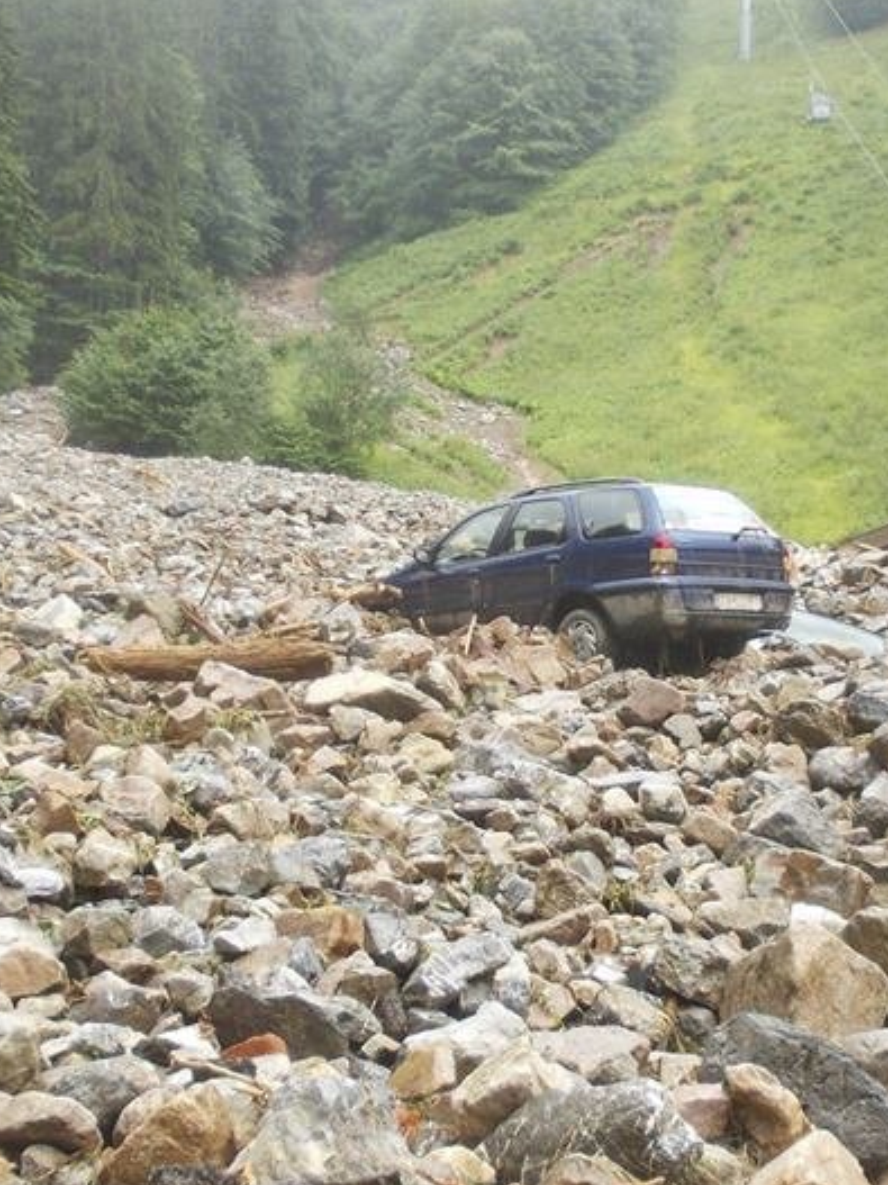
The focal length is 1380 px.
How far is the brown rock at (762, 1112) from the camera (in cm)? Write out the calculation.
Edge pixels: (734, 1064), (778, 1155)
True size ≈ 24.0 cm
Size in pixels = √((778 − 734)² + (1155 − 1064)²) = 101 px
Distance = focal length × true size / size in pixels = 1380 × 24.0 / 101 = 327.9 cm
